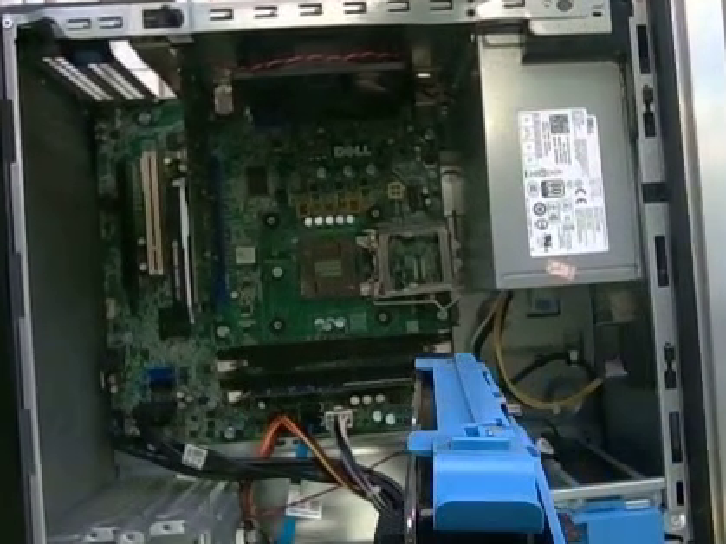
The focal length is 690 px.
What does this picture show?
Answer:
It shows the inside of an open Dell desktop computer, with a green motherboard, a metal power supply and a bright blue plastic part in the foreground.
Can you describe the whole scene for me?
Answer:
A computer case lies open, with a green circuit board on the left and a grey metal power supply with a white label at the upper right. The processor socket's metal frame is open, and black, orange and yellow wires run through the lower part of the case. A bright blue plastic piece stands out near the bottom, in front of the wiring.
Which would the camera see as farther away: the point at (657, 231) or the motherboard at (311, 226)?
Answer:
the motherboard at (311, 226)
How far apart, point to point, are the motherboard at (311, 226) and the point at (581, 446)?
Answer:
242 mm
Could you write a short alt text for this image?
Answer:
An opened desktop computer case with its circuit board, wiring and power supply exposed.
